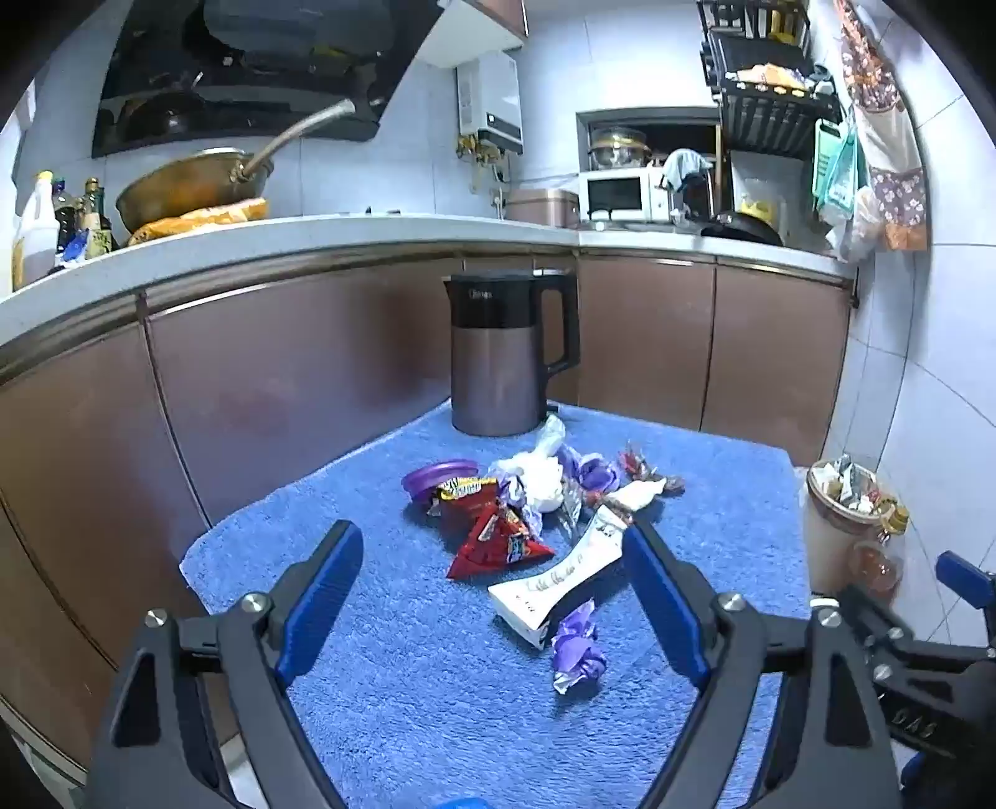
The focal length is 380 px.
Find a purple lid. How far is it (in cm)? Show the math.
Pixel: (423, 478)
Endpoints: (404, 489), (473, 461)
Span in pixels = √((473 − 404)² + (489 − 461)²) = 74 px
Actual span ≈ 7.7 cm
Depth = focal length × actual span ÷ span in pixels = 380 × 7.7 ÷ 74 = 39.5 cm
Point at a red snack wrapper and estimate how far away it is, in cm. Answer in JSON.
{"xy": [499, 540], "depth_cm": 30.8}
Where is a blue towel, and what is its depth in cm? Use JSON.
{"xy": [423, 703], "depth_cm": 20.3}
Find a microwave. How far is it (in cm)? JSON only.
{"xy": [620, 195], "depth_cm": 141.4}
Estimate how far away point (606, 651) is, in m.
0.234
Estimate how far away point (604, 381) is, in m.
1.258
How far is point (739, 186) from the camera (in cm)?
112.2
